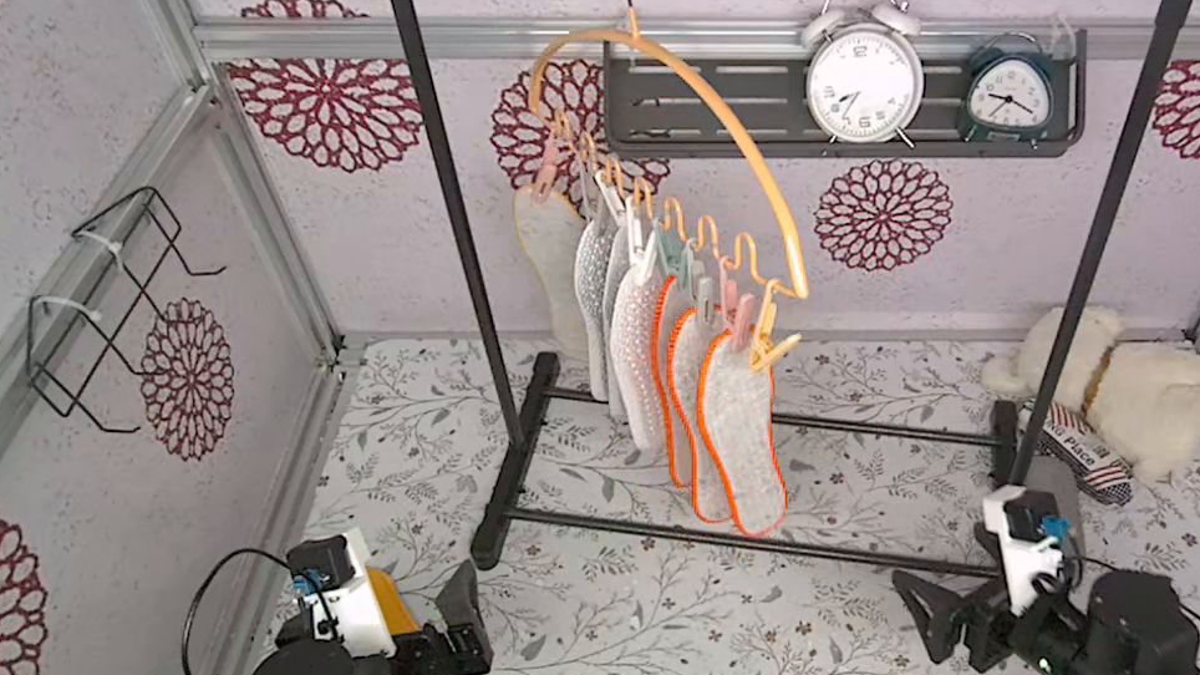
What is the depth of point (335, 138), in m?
1.046
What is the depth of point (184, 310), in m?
0.963
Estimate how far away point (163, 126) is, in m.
0.915
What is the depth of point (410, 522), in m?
1.053
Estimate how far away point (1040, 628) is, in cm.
69.4
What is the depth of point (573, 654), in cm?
95.5
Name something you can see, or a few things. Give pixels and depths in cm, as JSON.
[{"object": "white alarm clock", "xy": [862, 84], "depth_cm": 88.7}, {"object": "dark green alarm clock", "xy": [1010, 94], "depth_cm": 91.7}]
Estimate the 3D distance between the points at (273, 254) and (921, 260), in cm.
81.1
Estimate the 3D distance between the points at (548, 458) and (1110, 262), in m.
0.656
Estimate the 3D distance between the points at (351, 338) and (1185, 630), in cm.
108.1
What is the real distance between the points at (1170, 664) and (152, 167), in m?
0.956
